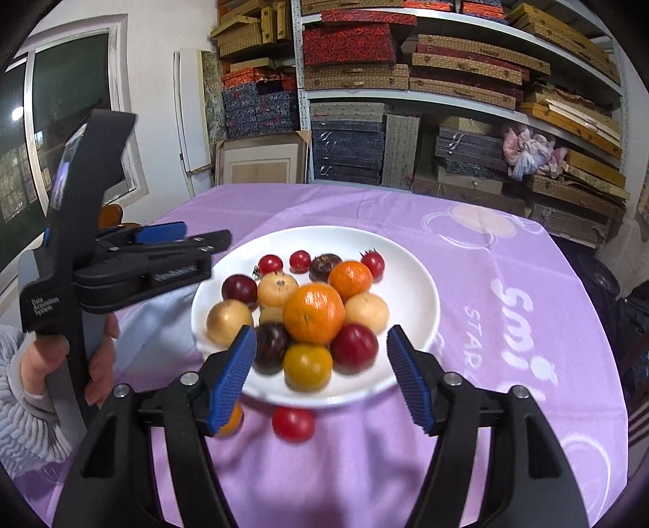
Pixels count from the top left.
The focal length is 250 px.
Prompt: Let me know the depth of the spot at pixel <116, 286>. Answer in cm. Just the number.
Response: 9.2

Prompt: distance from camera to the spot at pixel <150, 204> in cm? Just the number.
Response: 115.0

Prompt: Guess how far the spot at pixel <519, 194> is from the lens. Answer in cm. Just the number.
Response: 93.1

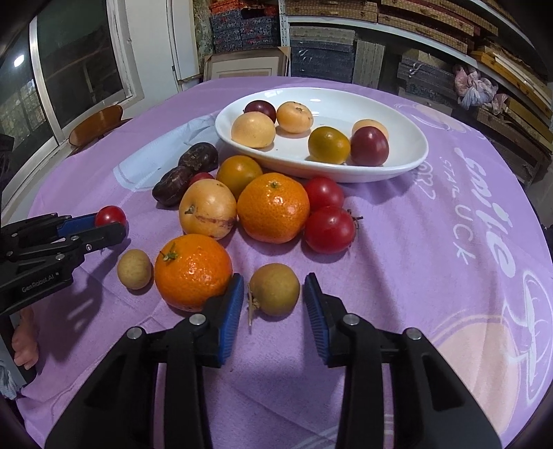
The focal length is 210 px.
Prompt: Let me know the depth of the spot at pixel <282, 82>. Answer in cm. Just the number.
Response: 48.8

Prompt: distance from camera to the spot at pixel <121, 273> in cm? Just the number.
Response: 11.7

Prompt: Guess how far the spot at pixel <237, 129> is from the lens. Answer in cm. Just the number.
Response: 19.8

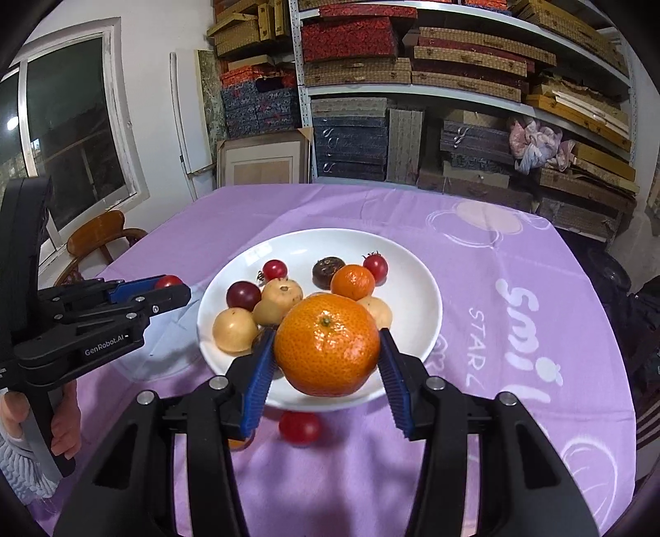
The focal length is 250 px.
Prompt: Let me know the depth of the spot at pixel <443, 179>. Answer in cm. Just the number.
Response: 109.1

Prompt: distance from camera to the spot at pixel <251, 337> in cm? Just the number.
Response: 23.0

Prompt: Guess how far the spot at pixel <458, 305> is from the lens. Answer in cm. Just the number.
Response: 27.4

